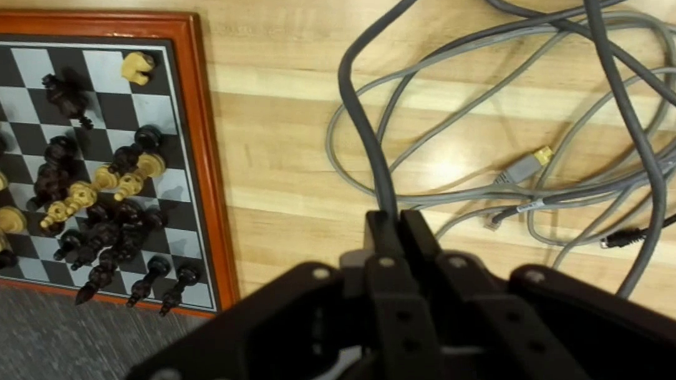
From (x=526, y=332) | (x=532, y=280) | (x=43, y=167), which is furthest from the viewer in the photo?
(x=43, y=167)

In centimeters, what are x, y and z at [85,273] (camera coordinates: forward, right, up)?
(56.0, -31.8, -10.5)

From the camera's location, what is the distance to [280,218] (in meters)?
0.487

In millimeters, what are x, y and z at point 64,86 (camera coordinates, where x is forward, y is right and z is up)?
(405, -248, 94)

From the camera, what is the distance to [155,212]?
18.99 inches

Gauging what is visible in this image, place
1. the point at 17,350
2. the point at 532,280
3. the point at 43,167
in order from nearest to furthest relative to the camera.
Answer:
1. the point at 532,280
2. the point at 43,167
3. the point at 17,350

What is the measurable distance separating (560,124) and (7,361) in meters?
2.926

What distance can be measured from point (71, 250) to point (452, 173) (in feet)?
1.433

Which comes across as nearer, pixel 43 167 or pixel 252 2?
pixel 252 2

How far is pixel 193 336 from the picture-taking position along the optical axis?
0.092 meters

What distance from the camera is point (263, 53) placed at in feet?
1.309

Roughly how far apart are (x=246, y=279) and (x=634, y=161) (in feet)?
1.336

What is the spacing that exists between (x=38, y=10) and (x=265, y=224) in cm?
29.4

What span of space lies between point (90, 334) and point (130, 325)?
0.857 feet

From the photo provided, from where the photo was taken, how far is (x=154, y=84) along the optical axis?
1.333ft

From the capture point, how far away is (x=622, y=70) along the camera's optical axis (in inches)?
14.06

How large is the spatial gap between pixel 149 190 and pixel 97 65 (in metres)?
0.133

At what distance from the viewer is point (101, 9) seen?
0.400m

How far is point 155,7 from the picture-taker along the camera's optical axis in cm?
39.3

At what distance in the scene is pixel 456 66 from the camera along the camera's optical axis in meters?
0.376

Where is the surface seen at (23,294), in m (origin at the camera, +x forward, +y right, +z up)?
(2.044, -1.456, -0.487)

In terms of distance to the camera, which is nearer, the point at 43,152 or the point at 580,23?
the point at 580,23

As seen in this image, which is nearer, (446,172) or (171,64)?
(171,64)
